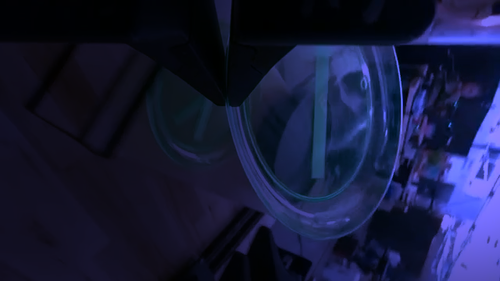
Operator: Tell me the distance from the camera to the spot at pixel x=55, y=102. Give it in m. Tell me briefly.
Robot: Maybe 0.30 meters.
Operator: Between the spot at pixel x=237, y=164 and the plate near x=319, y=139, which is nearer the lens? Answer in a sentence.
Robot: I'd say the plate near x=319, y=139.
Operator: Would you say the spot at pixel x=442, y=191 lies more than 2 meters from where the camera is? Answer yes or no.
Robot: yes
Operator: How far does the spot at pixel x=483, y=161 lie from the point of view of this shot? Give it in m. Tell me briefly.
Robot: Around 3.44 meters.
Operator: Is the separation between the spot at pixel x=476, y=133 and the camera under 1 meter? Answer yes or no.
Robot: no
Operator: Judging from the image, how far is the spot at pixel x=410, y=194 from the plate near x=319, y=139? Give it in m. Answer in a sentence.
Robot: It's about 4.80 meters.
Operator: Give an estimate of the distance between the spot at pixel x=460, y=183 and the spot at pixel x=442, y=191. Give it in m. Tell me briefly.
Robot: 0.27 meters
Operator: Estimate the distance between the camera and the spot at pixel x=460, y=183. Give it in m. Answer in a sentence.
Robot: I'd estimate 3.67 meters.
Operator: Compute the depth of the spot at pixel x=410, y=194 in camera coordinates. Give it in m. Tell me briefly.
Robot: Roughly 4.10 meters.
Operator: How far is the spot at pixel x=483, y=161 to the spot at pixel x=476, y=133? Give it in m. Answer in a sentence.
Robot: It's about 0.42 meters.
